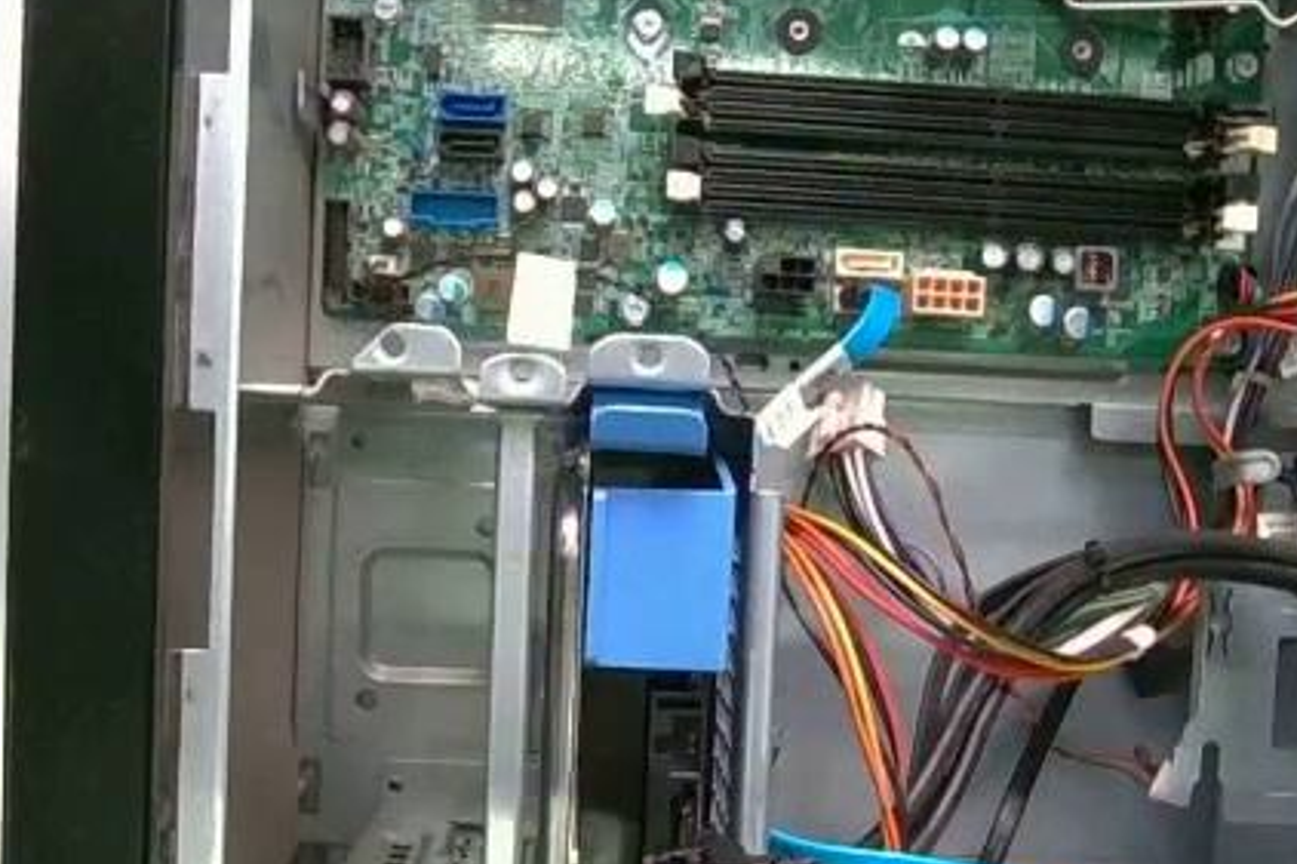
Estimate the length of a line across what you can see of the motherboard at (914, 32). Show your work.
Actual size ≈ 24.4 cm
Edge pixels: (328, 17), (1265, 42)
Apparent size = √((1265 - 328)² + (42 - 17)²) = 937 px
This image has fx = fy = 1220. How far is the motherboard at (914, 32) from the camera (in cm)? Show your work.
Depth = focal length × actual size / apparent size = 1220 × 24.4 / 937 = 31.8 cm
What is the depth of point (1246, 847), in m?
0.316
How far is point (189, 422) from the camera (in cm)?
16.1
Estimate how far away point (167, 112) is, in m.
0.154
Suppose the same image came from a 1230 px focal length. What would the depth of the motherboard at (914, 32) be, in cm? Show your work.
Depth = focal length × actual size / apparent size = 1230 × 24.4 / 937 = 32.0 cm
